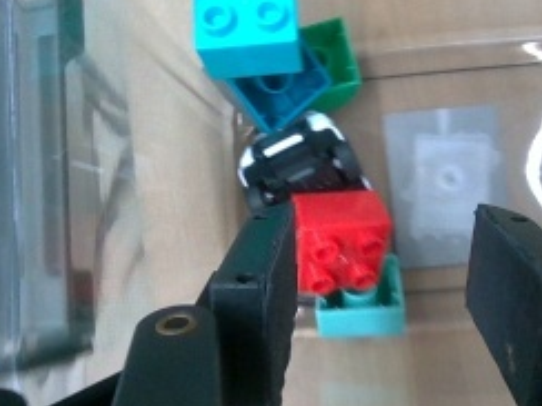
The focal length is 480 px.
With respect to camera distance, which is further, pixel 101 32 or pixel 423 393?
pixel 101 32

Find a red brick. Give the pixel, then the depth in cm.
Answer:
(345, 242), 16.4 cm

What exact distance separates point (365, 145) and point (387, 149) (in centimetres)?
1.0

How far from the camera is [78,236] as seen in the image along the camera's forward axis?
126mm

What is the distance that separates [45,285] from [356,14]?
0.179 metres

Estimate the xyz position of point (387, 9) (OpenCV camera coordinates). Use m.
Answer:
(0.055, -0.091, 0.224)

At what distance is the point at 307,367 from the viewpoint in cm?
21.4

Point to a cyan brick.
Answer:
(245,12)

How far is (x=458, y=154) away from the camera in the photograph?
20.9cm

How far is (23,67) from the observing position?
4.81 inches

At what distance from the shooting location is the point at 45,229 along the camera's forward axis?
12.1 cm

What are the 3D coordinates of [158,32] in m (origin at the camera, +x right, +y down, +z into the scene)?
(-0.053, -0.082, 0.245)

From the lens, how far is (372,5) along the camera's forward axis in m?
0.226

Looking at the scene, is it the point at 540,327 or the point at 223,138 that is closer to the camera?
the point at 540,327

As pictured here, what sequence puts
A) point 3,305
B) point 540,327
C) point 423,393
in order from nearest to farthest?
1. point 540,327
2. point 3,305
3. point 423,393

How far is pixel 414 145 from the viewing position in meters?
0.213

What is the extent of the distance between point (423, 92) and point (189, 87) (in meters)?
0.110

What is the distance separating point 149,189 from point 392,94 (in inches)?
4.78

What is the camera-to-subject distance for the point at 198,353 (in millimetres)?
64
